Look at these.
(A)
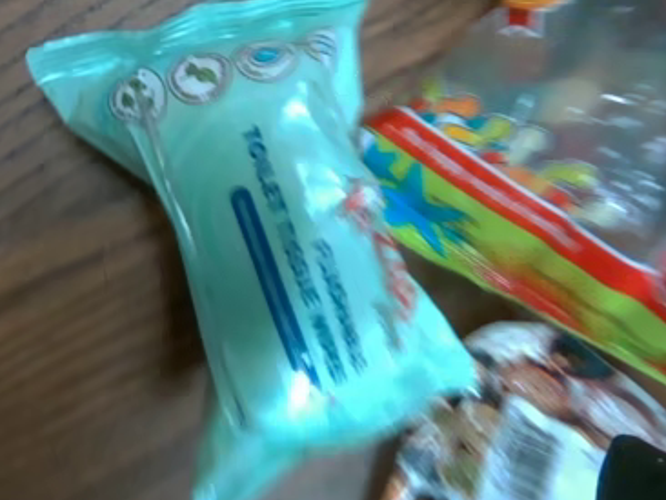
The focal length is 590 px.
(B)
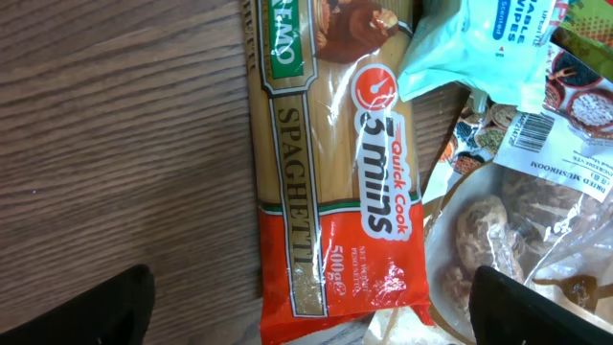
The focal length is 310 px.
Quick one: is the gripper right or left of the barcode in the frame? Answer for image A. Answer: Left
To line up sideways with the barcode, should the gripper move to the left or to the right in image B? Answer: Right
